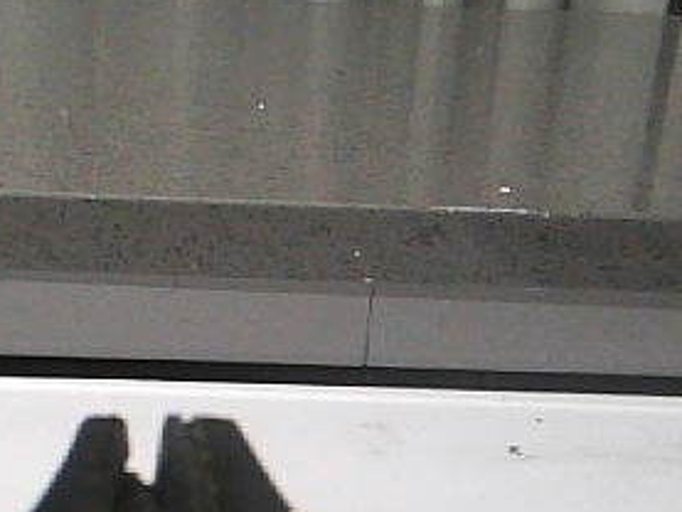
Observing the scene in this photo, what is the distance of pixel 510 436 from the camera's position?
0.577 meters

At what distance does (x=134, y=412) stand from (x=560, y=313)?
0.708 feet

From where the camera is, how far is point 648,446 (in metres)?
0.583

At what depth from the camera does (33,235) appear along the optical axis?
55.9cm

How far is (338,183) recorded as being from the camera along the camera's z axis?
0.608 metres

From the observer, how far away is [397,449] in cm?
55.6

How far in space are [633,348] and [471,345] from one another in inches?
3.18

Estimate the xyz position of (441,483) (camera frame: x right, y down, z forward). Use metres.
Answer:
(0.042, 0.097, 0.530)

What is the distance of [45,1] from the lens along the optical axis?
1048mm

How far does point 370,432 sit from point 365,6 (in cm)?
65.8

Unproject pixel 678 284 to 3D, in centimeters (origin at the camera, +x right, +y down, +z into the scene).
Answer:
(16.0, 1.3, 61.1)

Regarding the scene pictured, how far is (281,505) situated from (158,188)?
482 millimetres

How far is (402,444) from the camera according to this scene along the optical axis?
1.833 ft

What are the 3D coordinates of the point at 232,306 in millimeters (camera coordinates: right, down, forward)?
(-53, 25, 593)

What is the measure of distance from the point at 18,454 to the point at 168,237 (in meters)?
0.125

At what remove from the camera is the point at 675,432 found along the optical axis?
59.9 cm

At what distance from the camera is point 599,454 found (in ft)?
1.872
